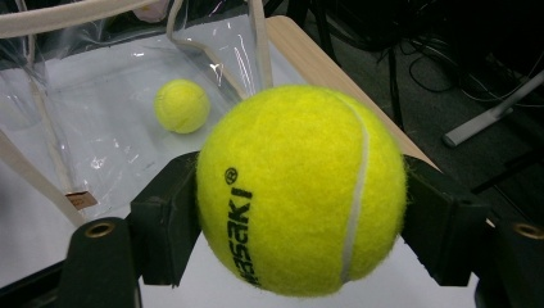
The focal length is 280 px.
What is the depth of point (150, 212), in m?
0.066
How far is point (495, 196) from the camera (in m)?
1.154
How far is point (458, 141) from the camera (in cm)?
124.9
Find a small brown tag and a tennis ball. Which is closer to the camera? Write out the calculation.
Small brown tag: at (82, 199), depth ≈ 26.1 cm
Tennis ball: at (182, 102), depth ≈ 32.0 cm
Depths: 26.1 < 32.0
Closer: small brown tag
